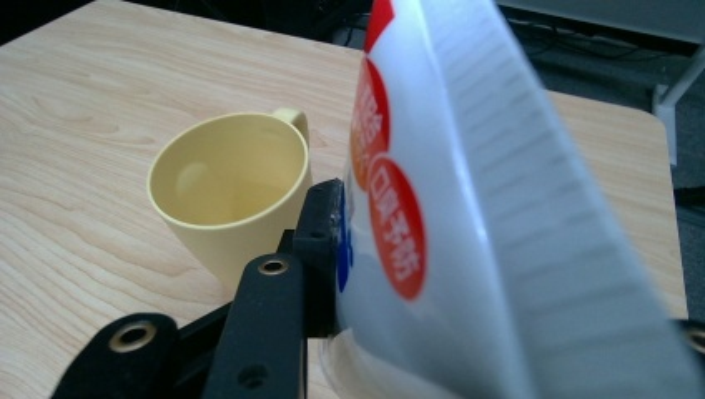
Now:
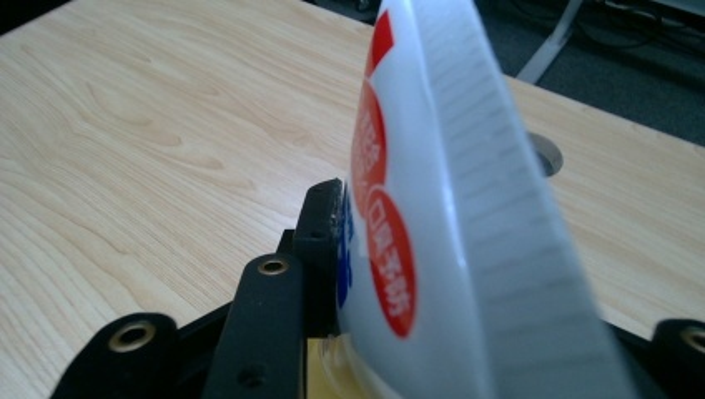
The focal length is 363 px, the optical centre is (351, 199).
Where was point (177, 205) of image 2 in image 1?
[116, 171]
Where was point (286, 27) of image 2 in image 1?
[206, 40]
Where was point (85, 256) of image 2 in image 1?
[37, 216]
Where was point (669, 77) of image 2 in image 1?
[570, 74]
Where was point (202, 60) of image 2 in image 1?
[134, 71]
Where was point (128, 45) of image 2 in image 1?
[69, 66]
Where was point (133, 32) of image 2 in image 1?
[73, 57]
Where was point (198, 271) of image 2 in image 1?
[135, 212]
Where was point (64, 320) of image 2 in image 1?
[20, 261]
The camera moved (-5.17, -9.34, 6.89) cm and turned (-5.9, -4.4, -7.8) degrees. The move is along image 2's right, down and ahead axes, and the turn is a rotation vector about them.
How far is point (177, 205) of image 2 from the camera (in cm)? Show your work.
In image 1: (116, 171)
Lens distortion: small
Corrected for the turn = (116, 171) rotated by (5.9, 4.4, 7.8) degrees = (158, 106)
Disparity in y = 106 − 205 = -99 px
Pixels from centre = 106 − 199 = -93 px
Depth = (focal length × move down − pixels from centre × move ahead) ÷ disparity = (363 × (-9.34) − (-93) × 6.89) ÷ (-99) = (-3390.42 − (-640.77)) ÷ (-99) = -2749.65 ÷ (-99) = 27.8 cm
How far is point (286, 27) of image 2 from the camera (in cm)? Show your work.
In image 1: (206, 40)
Lens distortion: small
Corrected for the turn = (206, 40) rotated by (5.9, 4.4, 7.8) degrees = (256, -19)
Disparity in y = -19 − 27 = -46 px
Pixels from centre = -19 − 199 = -218 px
Depth = (focal length × move down − pixels from centre × move ahead) ÷ disparity = (363 × (-9.34) − (-218) × 6.89) ÷ (-46) = (-3390.42 − (-1502.02)) ÷ (-46) = -1888.4 ÷ (-46) = 41.1 cm
